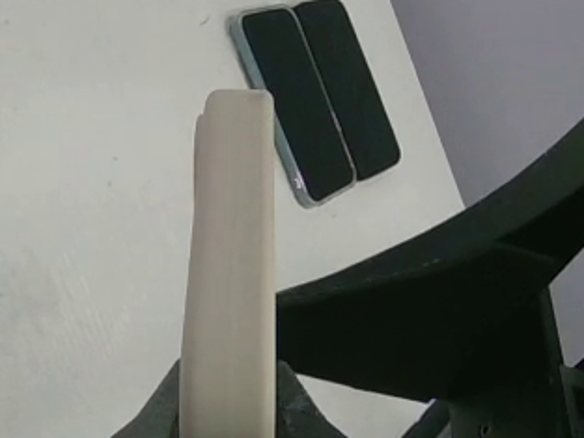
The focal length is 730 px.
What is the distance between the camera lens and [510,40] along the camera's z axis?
74.9 cm

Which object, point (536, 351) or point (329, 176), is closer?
point (536, 351)

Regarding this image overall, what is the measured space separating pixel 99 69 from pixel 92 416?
0.202m

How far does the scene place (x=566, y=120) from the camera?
74.2 centimetres

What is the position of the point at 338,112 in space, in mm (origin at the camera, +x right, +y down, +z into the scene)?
(37, -85, 607)

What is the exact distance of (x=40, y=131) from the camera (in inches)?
15.39

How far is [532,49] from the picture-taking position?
74.0 cm

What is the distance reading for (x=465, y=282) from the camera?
0.186m

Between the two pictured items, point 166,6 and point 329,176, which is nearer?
point 166,6

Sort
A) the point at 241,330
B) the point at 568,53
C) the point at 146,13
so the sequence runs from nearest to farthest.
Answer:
the point at 241,330, the point at 146,13, the point at 568,53

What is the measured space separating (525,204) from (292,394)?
0.292ft

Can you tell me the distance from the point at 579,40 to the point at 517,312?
596 millimetres

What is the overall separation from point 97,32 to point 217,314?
376 mm

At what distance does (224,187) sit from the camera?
114 millimetres

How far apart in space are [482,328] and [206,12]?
1.269 ft

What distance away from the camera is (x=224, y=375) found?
0.098 meters

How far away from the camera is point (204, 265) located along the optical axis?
4.22 inches

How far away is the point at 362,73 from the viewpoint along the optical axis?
652 mm

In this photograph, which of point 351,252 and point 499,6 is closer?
point 351,252

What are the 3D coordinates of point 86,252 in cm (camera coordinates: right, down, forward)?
(-11.2, 1.8, 39.3)

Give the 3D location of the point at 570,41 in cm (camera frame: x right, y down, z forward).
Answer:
(26.0, -16.5, 72.3)

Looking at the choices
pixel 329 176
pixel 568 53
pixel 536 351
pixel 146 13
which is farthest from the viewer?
pixel 568 53

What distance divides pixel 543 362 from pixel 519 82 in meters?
0.617
